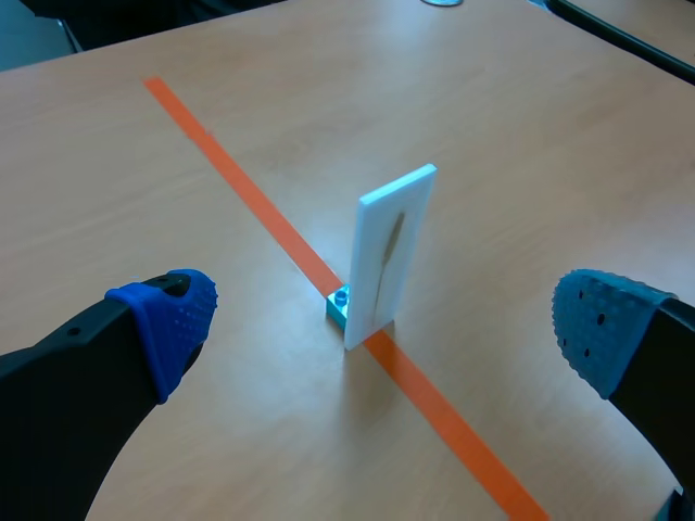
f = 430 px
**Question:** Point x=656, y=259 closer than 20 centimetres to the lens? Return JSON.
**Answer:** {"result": false}

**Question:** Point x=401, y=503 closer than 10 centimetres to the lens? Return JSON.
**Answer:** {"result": false}

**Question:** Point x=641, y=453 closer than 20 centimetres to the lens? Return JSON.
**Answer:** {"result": false}

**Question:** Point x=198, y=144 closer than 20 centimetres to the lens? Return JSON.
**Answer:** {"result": false}

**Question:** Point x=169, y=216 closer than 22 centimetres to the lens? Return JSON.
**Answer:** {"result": false}

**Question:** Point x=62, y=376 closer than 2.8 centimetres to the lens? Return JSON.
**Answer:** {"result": false}

